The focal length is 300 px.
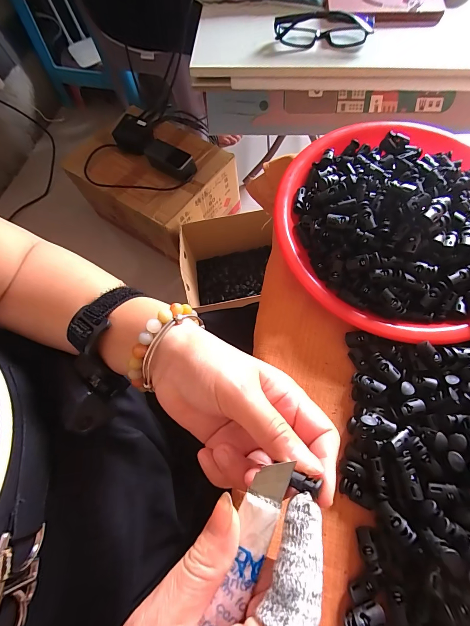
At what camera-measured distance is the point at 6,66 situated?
0.98m

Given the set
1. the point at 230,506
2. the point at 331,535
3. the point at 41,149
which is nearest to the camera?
the point at 230,506

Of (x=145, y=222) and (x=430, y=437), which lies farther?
(x=145, y=222)

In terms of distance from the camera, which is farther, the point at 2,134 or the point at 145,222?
the point at 2,134

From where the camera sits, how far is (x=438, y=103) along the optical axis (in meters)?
0.49

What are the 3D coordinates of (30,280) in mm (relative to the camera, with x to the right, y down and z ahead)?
(-161, -26, 250)

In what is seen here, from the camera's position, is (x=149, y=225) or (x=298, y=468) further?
(x=149, y=225)

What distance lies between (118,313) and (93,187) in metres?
0.68

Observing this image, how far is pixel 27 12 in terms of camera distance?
928 millimetres

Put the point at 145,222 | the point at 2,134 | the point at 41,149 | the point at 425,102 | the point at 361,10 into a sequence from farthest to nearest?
1. the point at 41,149
2. the point at 2,134
3. the point at 145,222
4. the point at 425,102
5. the point at 361,10

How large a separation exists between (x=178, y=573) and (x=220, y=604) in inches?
1.17

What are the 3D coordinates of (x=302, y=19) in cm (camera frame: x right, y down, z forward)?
(9.5, -41.2, 40.3)

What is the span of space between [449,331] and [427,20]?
481 mm

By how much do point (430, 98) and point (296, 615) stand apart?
2.250ft

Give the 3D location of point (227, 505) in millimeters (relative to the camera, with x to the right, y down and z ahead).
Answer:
(-3, 94, 149)

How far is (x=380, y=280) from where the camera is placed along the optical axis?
252 mm

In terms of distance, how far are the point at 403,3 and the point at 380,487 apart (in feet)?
2.12

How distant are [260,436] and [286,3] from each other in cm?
62.5

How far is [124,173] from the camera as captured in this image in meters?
0.78

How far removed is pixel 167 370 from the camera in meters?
0.20

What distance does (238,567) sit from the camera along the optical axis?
0.487 ft

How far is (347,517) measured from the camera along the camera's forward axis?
0.750 feet

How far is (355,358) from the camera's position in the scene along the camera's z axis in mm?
262
